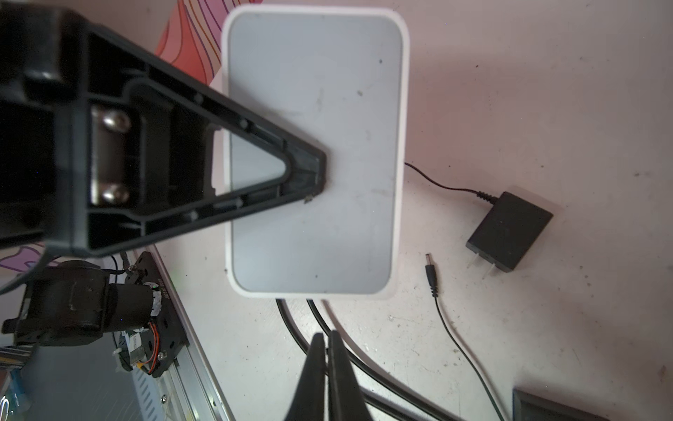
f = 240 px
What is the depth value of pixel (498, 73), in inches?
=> Roughly 9.4 in.
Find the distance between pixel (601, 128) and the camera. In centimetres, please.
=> It's about 19.1 cm away.
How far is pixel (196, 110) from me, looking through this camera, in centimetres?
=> That's 8.1 cm.
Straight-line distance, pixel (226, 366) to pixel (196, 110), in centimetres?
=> It's about 31.4 cm.
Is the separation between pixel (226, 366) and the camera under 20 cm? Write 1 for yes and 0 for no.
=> 0
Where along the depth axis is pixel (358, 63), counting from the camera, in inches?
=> It's about 3.5 in away.
